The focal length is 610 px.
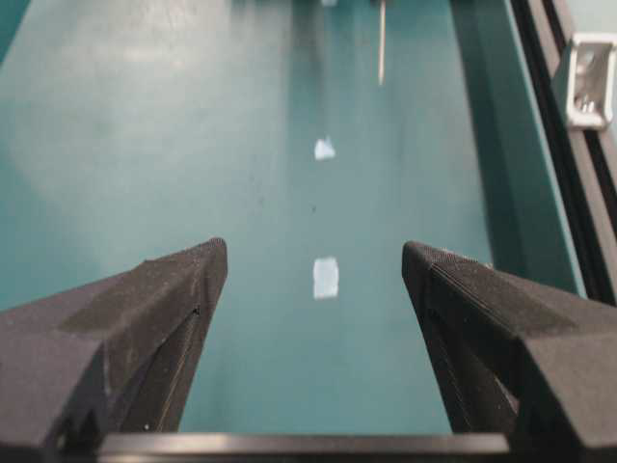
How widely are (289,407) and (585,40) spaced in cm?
18.8

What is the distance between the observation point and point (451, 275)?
12.7cm

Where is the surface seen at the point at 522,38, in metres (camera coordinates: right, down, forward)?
(0.116, -0.098, 0.317)

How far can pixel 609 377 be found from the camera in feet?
0.287

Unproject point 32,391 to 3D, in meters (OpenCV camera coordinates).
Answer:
(-0.035, 0.022, 0.081)

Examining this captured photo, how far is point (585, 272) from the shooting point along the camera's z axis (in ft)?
0.764

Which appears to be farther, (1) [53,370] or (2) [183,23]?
(2) [183,23]

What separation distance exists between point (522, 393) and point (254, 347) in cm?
15.5

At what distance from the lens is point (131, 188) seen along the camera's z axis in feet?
0.921

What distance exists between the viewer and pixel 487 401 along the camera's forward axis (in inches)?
4.95

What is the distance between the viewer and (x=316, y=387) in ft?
0.747

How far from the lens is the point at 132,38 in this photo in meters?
0.342

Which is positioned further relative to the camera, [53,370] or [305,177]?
[305,177]

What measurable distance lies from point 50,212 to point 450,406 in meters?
0.207

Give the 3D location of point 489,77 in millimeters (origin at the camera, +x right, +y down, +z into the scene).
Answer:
(102, -80, 327)

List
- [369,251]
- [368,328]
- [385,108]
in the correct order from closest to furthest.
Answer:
1. [368,328]
2. [369,251]
3. [385,108]

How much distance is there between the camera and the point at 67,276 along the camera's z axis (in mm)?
254

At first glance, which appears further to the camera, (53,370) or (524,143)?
(524,143)

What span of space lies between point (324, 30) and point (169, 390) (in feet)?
0.886

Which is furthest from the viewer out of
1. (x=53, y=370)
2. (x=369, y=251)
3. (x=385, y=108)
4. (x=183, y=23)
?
(x=183, y=23)

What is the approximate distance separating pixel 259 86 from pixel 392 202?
99 mm

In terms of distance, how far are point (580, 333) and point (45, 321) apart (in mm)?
86

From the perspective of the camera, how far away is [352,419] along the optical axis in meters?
0.221
